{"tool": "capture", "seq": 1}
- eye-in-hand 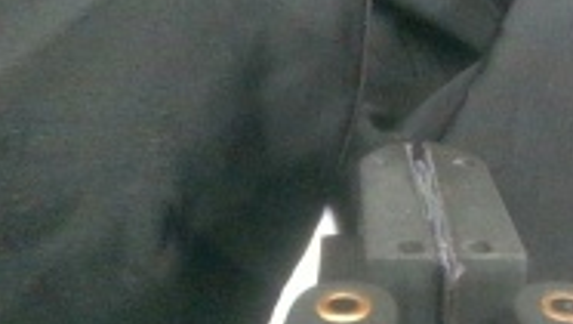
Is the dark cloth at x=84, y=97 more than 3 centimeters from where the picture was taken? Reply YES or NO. YES
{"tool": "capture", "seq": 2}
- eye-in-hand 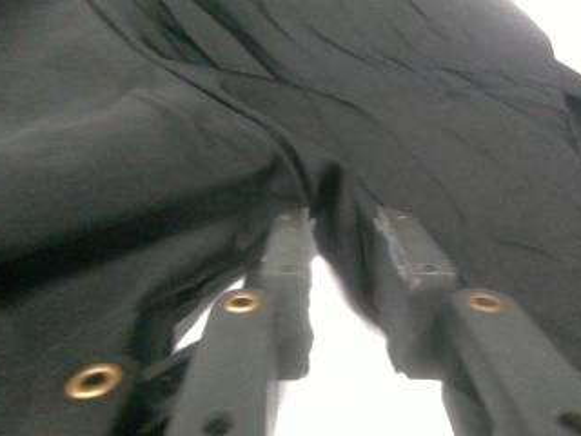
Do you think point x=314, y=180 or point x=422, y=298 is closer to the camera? Point x=422, y=298
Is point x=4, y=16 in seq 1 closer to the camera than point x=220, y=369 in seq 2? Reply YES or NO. NO
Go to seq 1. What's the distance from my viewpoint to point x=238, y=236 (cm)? 9.9 centimeters
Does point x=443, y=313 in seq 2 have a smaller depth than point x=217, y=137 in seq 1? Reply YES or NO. YES
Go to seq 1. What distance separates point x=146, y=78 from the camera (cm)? 8.7 centimeters
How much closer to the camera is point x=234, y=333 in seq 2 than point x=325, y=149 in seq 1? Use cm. 3.6 centimeters
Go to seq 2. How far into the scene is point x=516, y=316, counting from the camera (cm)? 6.3 centimeters
